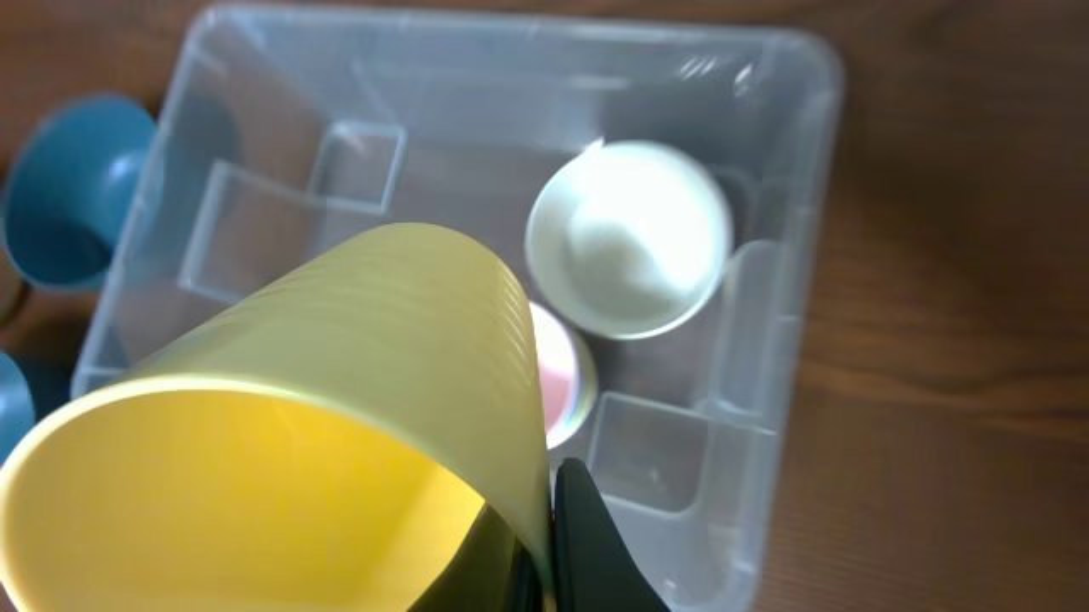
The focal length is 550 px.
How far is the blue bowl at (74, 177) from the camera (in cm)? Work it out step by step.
Physical size ≈ 16.6 cm
Opposite edges: (37, 286), (101, 95)
Apparent size = sqrt((101 - 37)^2 + (286 - 95)^2) = 201 px
Distance = focal length * physical size / apparent size = 550 * 16.6 / 201 = 45.4 cm
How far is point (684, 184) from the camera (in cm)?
32.5
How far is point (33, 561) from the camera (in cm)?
8.6
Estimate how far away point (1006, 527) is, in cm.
31.8
